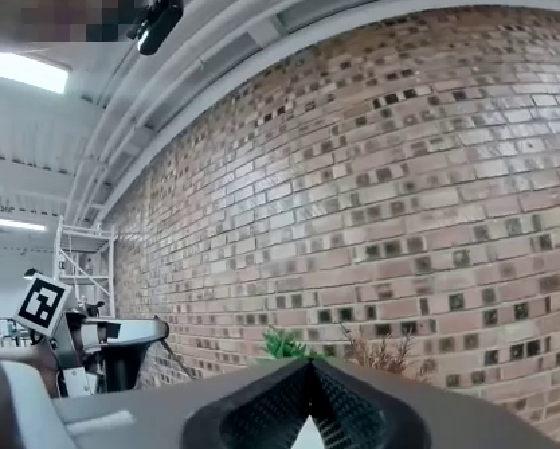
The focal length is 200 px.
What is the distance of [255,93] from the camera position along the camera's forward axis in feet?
3.55

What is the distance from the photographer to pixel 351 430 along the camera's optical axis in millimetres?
53

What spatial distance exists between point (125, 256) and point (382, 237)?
7.038ft

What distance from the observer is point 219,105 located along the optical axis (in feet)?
4.16

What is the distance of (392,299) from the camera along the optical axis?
0.51m

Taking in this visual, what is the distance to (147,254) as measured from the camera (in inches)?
56.36

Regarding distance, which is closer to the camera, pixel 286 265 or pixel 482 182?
pixel 482 182

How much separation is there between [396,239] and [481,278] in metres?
0.27

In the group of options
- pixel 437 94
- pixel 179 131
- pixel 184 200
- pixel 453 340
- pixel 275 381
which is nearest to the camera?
pixel 275 381

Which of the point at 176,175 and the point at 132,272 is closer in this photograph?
the point at 176,175

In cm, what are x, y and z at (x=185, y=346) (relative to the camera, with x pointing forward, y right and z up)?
(99.9, -55.8, -66.0)

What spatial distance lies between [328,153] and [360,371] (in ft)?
2.47

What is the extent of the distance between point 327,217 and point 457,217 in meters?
0.41

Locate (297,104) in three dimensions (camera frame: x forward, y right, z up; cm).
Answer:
(88.7, 6.5, 54.8)

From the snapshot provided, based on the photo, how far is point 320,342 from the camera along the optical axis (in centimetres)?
59.5

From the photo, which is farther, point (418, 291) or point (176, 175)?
point (176, 175)

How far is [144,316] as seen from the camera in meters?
1.35

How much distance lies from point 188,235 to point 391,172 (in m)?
1.04

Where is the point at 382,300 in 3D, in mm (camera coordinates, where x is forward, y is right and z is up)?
(521, 299, -219)

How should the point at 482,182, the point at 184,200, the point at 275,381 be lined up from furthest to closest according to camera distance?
the point at 184,200, the point at 482,182, the point at 275,381

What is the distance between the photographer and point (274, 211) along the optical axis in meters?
0.81

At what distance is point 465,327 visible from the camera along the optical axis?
36.8 cm

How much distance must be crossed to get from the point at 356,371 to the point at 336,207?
2.058 feet
